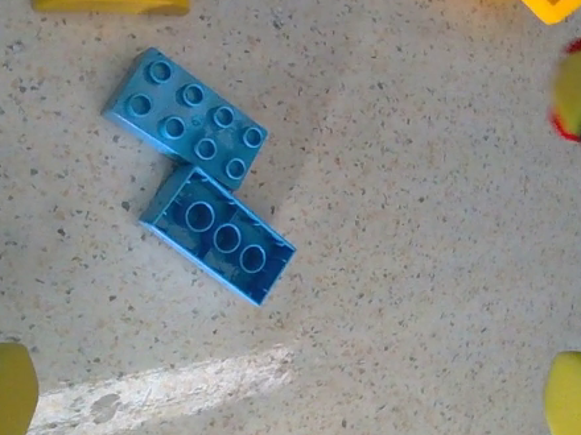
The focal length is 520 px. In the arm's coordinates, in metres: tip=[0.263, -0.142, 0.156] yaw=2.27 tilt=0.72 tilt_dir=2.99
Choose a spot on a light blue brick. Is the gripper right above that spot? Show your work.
Light blue brick: at (163, 103)
Where the gripper would land: (99, 261)
Gap right in the picture ≈ 0.021 m
Gap up in the picture ≈ 0.066 m
Picture right, in the arm's axes = (cos(yaw), sin(yaw)) = (cos(2.27), sin(2.27)) = (-0.644, 0.765)
Picture up, in the arm's axes = (-sin(yaw), cos(yaw)) = (-0.765, -0.644)
Move = gap right * picture right + gap up * picture up = 0.021 * (-0.644, 0.765) + 0.066 * (-0.765, -0.644) = (-0.064, -0.026) m
Target = tip + move = (0.263, -0.142) + (-0.064, -0.026) = (0.199, -0.168) m
Distance to move = sqrt((-0.064)^2 + (-0.026)^2) = 0.069 m
Lined up (within 0.02 m)? 0.069 >= 0.02, so no
